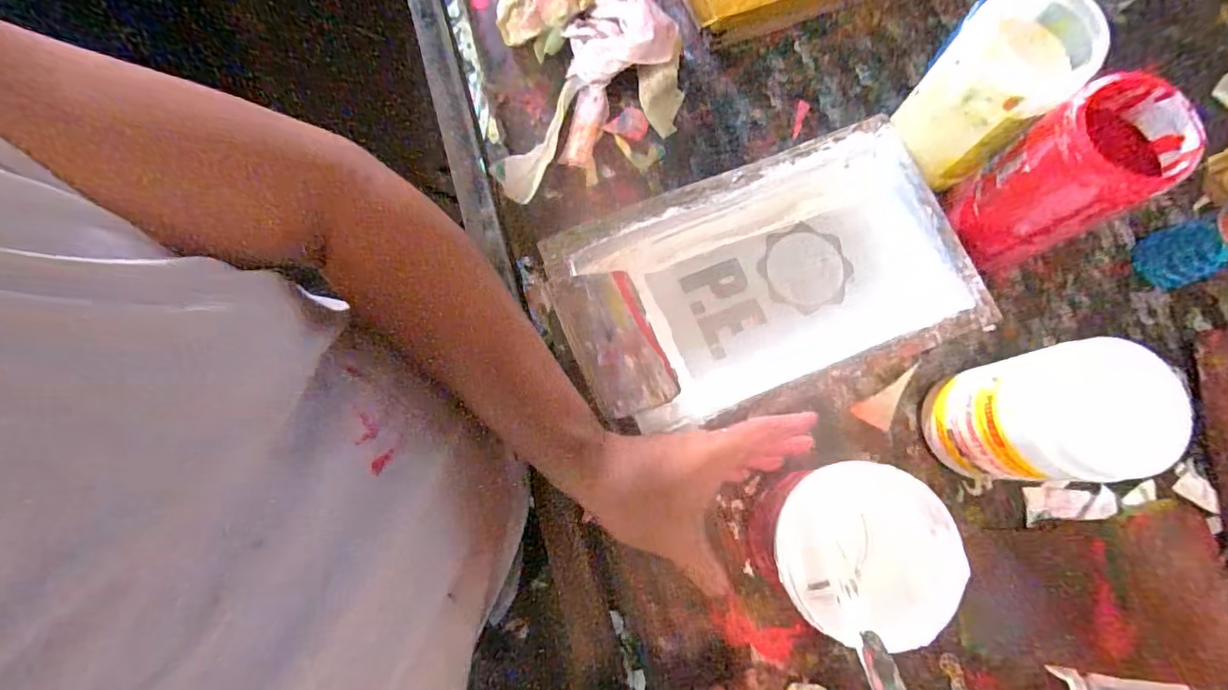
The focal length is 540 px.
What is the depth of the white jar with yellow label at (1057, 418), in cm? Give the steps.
Opposite edges: (921, 411), (1193, 411)
True size: about 21.1 cm
Size in pixels = 1193 - 921 = 272 px
Distance from the camera = focal length * true size / size in pixels = 540 * 21.1 / 272 = 41.9 cm
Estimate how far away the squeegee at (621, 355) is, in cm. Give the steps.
Opposite edges: (580, 275), (645, 412)
True size: about 12.7 cm
Size in pixels = sqrt((645 - 580)^2 + (412 - 275)^2) = 152 px
Distance from the camera = focal length * true size / size in pixels = 540 * 12.7 / 152 = 45.1 cm
